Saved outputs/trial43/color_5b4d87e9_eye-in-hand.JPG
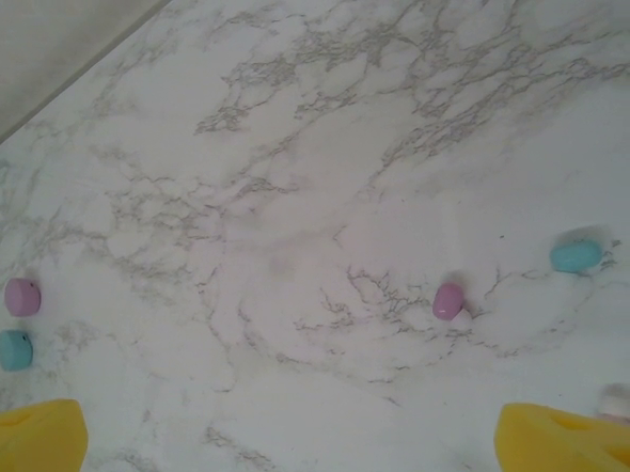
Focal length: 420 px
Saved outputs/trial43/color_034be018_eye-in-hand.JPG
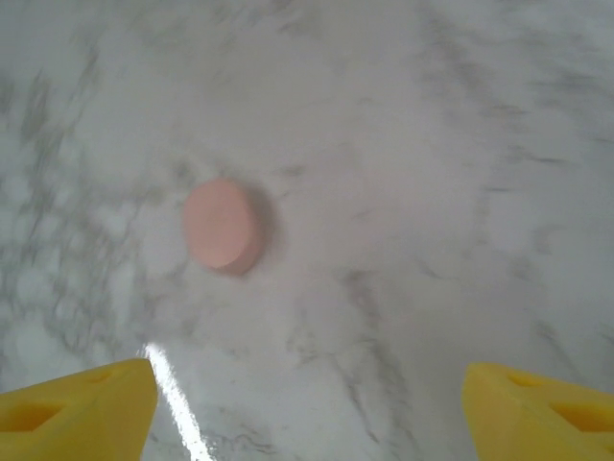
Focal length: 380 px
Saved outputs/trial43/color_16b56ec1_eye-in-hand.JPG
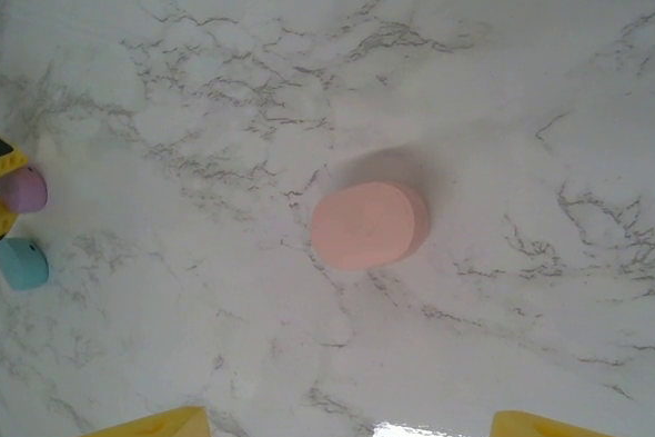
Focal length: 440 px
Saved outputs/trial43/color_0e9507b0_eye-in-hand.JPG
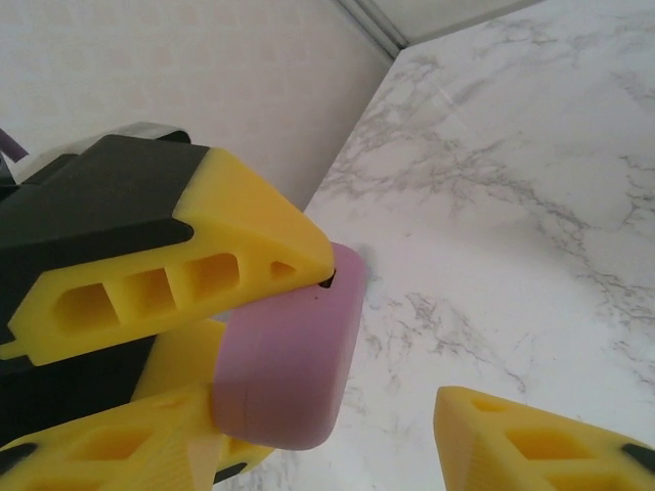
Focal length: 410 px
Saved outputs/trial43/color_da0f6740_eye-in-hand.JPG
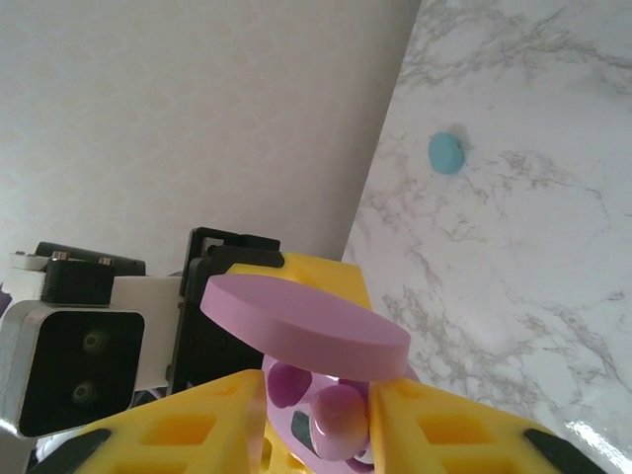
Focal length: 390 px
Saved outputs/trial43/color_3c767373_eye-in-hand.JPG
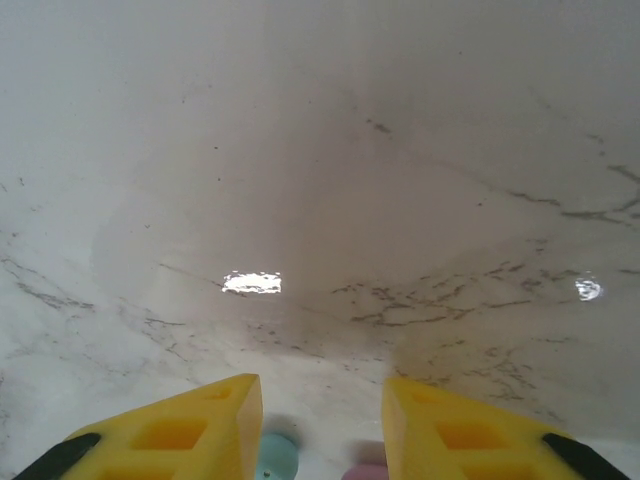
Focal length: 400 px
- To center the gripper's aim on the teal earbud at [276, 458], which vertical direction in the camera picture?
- Down, in its own frame.
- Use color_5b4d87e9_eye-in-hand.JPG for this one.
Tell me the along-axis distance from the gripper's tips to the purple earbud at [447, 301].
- About 5.2 inches along the axis.
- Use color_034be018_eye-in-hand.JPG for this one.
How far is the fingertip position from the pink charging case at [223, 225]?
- About 5.6 inches.
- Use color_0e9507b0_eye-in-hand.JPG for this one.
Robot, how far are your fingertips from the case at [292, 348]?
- The gap is 0.8 inches.
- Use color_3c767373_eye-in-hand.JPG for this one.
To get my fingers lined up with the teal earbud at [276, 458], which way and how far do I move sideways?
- Maybe 0.5 inches left.
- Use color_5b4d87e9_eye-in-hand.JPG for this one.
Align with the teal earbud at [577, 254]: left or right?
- Right, no doubt.
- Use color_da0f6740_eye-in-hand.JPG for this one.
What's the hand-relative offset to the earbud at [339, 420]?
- Travel 0.2 inches right, 0.3 inches down and 0.1 inches back.
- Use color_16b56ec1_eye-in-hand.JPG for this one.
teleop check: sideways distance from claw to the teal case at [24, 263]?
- Probably 12.3 inches left.
